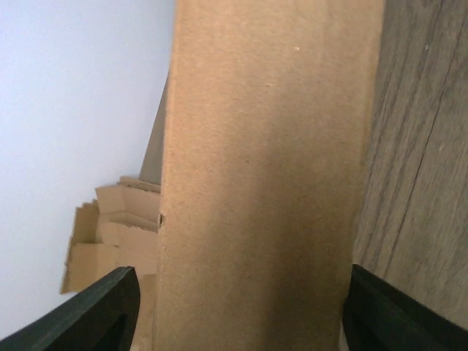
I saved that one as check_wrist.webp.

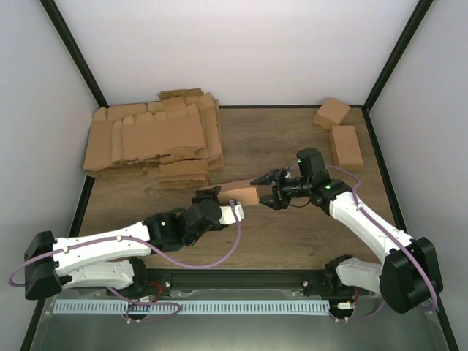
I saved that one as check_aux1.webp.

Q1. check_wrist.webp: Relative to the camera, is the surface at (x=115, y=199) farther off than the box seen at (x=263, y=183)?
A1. yes

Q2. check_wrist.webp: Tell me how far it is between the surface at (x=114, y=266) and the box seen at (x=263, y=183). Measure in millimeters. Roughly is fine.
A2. approximately 566 millimeters

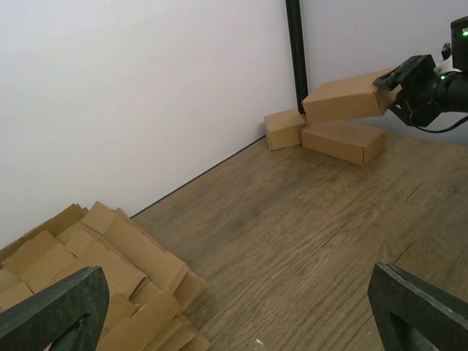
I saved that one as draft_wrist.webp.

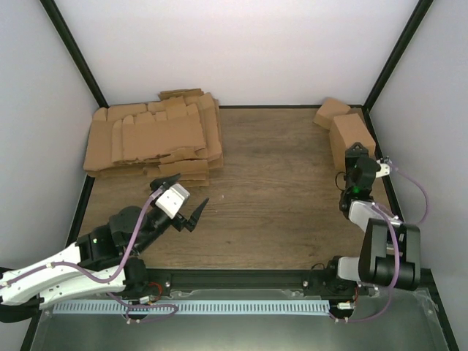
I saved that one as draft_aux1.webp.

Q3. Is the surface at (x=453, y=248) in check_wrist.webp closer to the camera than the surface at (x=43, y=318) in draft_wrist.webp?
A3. no

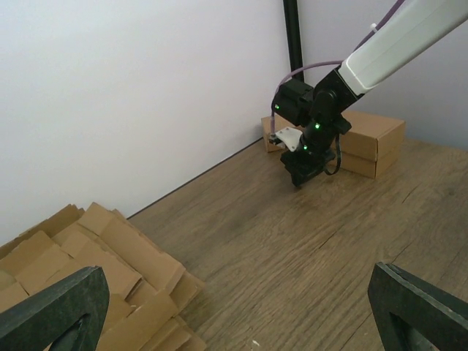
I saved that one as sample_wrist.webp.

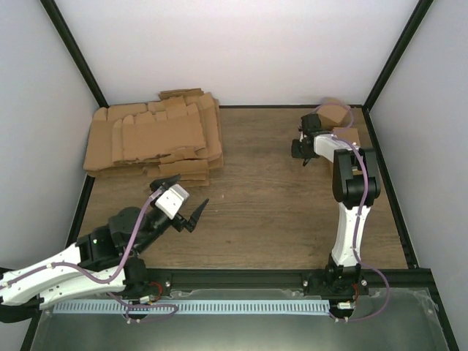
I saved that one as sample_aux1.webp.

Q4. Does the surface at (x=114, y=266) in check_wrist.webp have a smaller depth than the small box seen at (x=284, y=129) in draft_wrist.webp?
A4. yes

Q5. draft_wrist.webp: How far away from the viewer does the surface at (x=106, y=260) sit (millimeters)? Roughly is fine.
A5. approximately 537 millimeters

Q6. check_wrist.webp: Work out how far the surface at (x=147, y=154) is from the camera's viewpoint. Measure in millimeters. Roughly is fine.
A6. approximately 614 millimeters

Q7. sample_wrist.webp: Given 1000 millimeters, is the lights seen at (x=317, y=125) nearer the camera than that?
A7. yes

